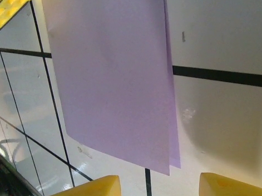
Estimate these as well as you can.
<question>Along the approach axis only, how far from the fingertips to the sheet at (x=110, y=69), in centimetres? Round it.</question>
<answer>5 cm</answer>
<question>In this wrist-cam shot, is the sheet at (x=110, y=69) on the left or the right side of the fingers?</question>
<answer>left</answer>
